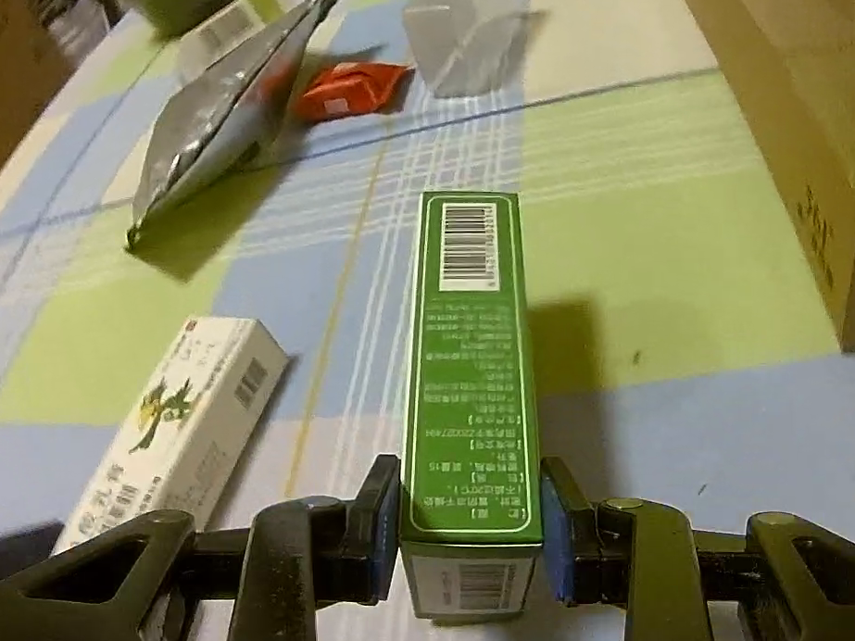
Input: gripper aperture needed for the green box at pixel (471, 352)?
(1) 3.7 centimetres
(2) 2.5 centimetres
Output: 2
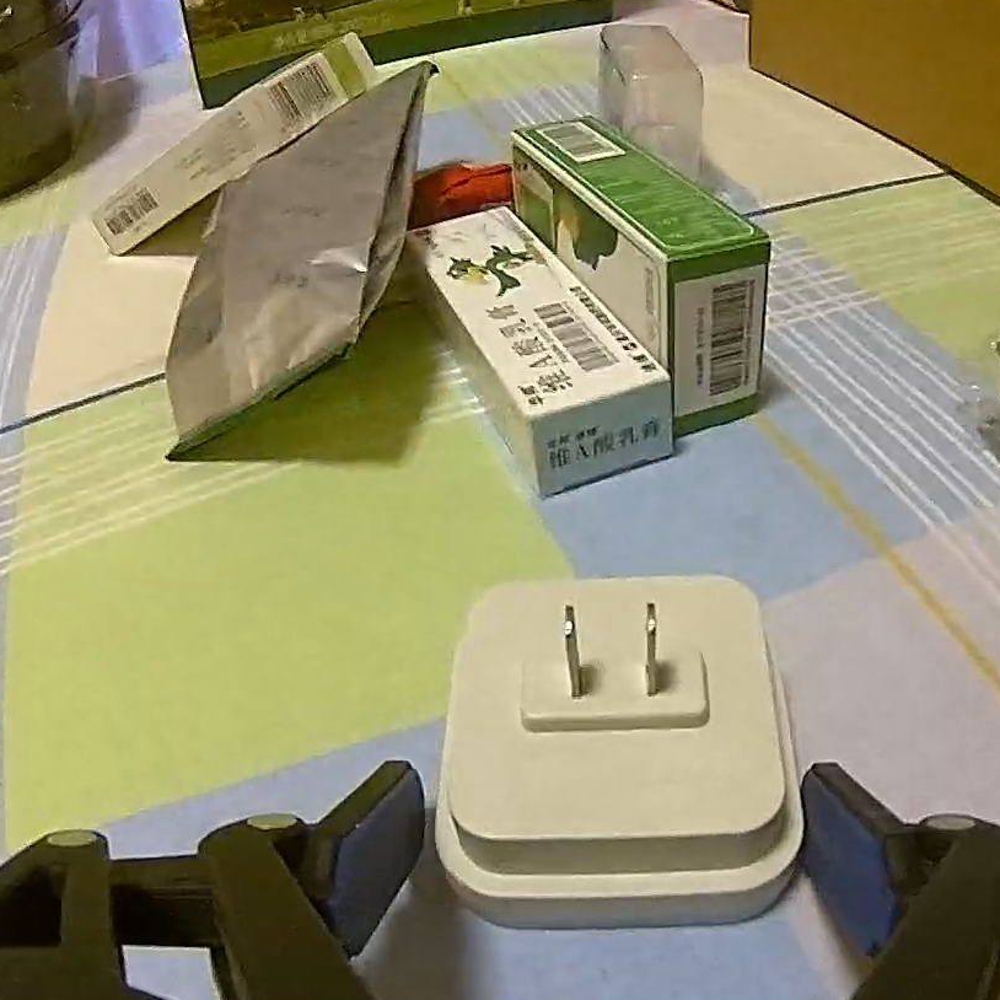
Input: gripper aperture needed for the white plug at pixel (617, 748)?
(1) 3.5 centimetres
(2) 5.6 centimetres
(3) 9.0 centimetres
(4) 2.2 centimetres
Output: 2
